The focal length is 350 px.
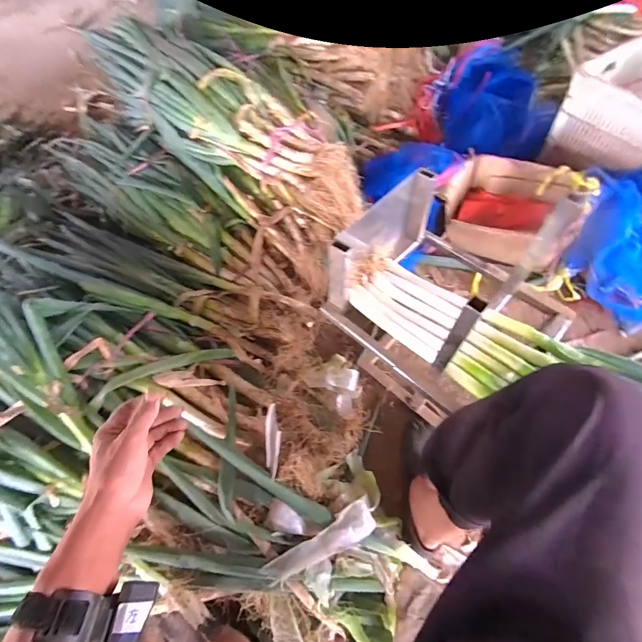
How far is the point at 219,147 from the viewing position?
3.450ft

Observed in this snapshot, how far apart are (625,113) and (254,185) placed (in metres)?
1.102

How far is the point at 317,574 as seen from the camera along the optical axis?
61.8cm

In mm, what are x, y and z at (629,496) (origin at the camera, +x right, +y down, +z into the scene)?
(274, 157, 304)

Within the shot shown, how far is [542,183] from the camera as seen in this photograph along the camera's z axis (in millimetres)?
1031

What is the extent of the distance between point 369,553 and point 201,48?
4.860ft

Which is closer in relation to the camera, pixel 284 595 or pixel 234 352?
pixel 284 595

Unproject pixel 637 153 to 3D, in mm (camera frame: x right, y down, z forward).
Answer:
(942, -499, 1054)

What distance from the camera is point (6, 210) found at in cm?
129.3

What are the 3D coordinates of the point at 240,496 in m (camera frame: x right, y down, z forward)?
(-0.157, 0.341, 0.665)

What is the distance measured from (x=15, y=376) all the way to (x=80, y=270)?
398 mm

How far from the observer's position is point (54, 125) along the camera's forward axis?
184.4cm

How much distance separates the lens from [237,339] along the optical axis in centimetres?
89.5

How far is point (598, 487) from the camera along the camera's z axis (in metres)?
0.309

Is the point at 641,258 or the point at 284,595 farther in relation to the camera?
the point at 641,258

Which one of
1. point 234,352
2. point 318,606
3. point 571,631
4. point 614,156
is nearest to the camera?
point 571,631

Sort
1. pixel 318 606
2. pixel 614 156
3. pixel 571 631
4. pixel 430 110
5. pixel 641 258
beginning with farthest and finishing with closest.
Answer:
pixel 430 110, pixel 614 156, pixel 641 258, pixel 318 606, pixel 571 631

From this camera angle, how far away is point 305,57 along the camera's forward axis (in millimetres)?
1277

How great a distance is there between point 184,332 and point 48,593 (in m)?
0.663

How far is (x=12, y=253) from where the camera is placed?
1114mm

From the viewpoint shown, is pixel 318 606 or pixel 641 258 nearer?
pixel 318 606

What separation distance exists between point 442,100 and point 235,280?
3.533 ft

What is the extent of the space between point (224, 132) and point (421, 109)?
0.814m
